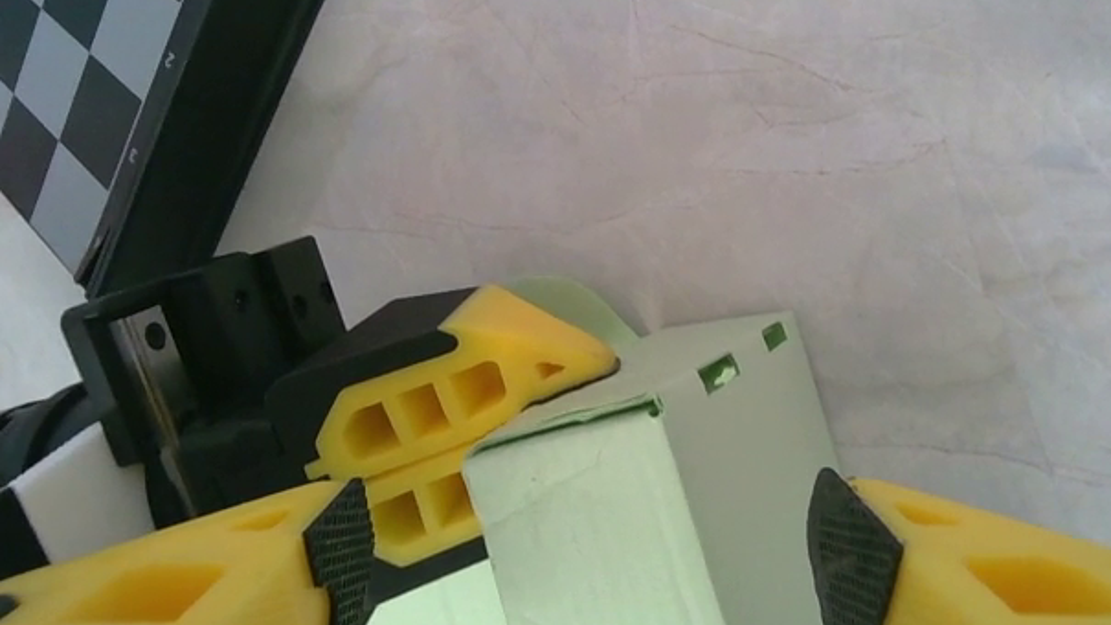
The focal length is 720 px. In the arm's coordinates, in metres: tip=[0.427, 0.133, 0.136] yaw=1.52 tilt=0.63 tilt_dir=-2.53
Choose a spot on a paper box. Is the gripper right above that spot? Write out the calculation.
Paper box: at (625, 556)
Spot straight below the gripper: (645, 476)
Offset right in the picture ≈ -0.004 m
Offset up in the picture ≈ -0.013 m
Picture right, in the arm's axes = (cos(yaw), sin(yaw)) = (cos(1.52), sin(1.52)) = (0.051, 0.999)
Picture up, in the arm's axes = (-sin(yaw), cos(yaw)) = (-0.999, 0.051)
Move = offset right × picture right + offset up × picture up = -0.004 × (0.051, 0.999) + (-0.013) × (-0.999, 0.051) = (0.013, -0.005) m
Goal = tip + move = (0.427, 0.133) + (0.013, -0.005) = (0.440, 0.128) m
Length of the move = √(0.013² + (-0.005)²) = 0.014 m
Lined up (within 0.02 m)? 0.014 < 0.02, so yes
